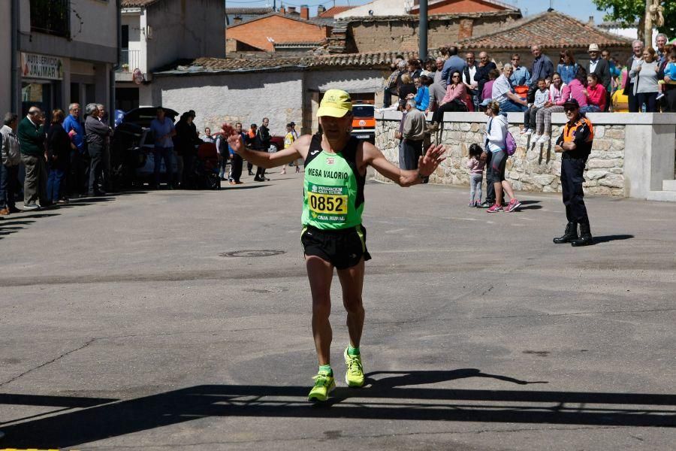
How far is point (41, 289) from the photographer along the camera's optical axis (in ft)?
36.3

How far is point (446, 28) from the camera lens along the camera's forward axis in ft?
179

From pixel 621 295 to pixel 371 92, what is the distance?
37.5 m

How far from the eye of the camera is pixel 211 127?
4853cm

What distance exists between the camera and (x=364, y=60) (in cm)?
4684

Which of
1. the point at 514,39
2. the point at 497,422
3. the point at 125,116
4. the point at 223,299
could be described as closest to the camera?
the point at 497,422

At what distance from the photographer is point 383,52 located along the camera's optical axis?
50.0 metres

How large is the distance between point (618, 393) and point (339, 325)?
296 centimetres

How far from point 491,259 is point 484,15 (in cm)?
4396

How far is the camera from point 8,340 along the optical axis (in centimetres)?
816

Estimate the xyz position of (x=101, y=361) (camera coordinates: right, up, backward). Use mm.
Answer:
(-1636, -936, -7371)

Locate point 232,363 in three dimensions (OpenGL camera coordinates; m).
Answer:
(-0.72, -0.94, -7.26)

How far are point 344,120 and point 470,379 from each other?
1.80m

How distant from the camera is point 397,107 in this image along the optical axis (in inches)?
1038

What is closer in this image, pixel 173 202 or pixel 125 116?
pixel 173 202

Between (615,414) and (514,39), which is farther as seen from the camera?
(514,39)

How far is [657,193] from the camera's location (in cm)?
2014

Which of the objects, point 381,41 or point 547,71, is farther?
point 381,41

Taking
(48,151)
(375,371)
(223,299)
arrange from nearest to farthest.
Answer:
(375,371), (223,299), (48,151)

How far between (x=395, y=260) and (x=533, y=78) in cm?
1161

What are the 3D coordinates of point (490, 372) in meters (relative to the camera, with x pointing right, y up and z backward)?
(0.98, -0.95, -6.90)

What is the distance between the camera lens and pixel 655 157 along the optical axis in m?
20.3

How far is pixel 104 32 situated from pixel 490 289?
2091 cm
